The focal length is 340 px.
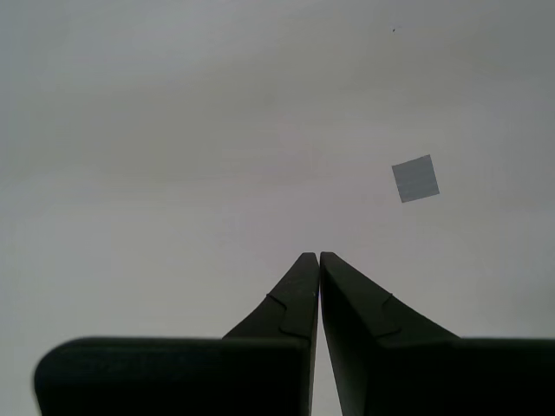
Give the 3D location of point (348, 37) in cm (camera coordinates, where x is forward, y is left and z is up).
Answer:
(20.6, -3.9, 10.6)

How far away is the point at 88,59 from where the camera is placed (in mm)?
220

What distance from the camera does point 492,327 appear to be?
0.669 ft

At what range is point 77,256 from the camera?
222 mm

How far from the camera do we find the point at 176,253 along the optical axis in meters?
0.22

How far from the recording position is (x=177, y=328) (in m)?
0.22

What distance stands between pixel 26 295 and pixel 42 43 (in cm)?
16.7

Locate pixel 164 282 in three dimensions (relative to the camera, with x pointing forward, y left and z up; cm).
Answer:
(21.9, 7.8, -4.6)

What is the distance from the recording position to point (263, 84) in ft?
0.69

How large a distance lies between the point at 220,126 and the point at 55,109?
0.367ft

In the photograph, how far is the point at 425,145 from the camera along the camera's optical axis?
0.20m

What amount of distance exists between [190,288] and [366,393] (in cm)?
17.4

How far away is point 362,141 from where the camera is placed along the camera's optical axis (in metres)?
0.21

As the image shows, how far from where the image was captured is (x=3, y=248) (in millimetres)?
224

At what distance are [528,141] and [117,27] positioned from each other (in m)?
0.27

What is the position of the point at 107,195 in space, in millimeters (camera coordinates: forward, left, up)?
(221, 116, 10)

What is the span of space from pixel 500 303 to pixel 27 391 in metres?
0.31

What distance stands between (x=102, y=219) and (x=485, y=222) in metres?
0.24
